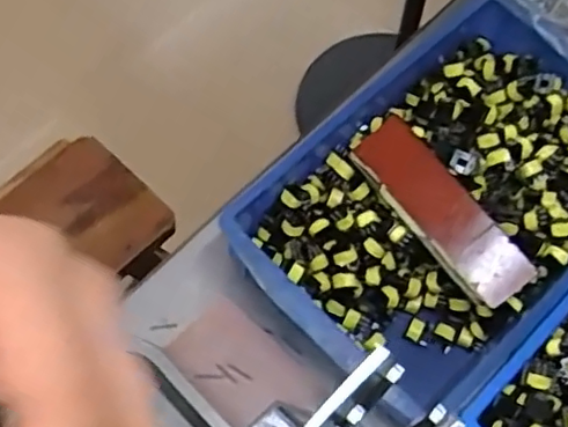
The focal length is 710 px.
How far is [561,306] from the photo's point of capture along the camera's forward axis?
0.550m

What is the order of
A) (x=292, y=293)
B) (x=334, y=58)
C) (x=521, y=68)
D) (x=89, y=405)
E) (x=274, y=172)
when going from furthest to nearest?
(x=334, y=58)
(x=521, y=68)
(x=274, y=172)
(x=292, y=293)
(x=89, y=405)

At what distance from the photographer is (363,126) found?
64.8cm

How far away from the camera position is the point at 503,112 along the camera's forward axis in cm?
66.2

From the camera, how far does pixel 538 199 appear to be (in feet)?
2.031

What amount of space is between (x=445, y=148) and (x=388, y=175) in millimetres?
67

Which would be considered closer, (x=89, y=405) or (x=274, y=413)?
(x=89, y=405)

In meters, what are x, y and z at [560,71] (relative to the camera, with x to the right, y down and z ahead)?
(0.251, -0.128, 0.656)

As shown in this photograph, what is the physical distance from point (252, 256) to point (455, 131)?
222 mm

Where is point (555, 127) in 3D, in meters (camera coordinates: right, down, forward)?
(0.250, -0.078, 0.660)

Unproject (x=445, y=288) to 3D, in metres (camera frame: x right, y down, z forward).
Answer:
(0.138, 0.064, 0.601)

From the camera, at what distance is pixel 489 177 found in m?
0.627

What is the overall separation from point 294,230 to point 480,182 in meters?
0.170

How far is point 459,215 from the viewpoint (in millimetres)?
586

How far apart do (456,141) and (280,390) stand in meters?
0.269

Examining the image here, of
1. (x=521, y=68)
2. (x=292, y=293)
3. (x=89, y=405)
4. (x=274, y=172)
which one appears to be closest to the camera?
(x=89, y=405)

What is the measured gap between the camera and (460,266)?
1.881 feet

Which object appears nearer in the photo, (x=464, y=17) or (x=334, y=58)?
(x=464, y=17)

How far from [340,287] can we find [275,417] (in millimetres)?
121

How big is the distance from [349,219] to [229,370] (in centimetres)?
16.7

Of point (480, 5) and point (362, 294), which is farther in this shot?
point (480, 5)

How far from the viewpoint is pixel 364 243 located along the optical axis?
0.595 meters

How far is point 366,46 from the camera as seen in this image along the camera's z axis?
1.768 meters
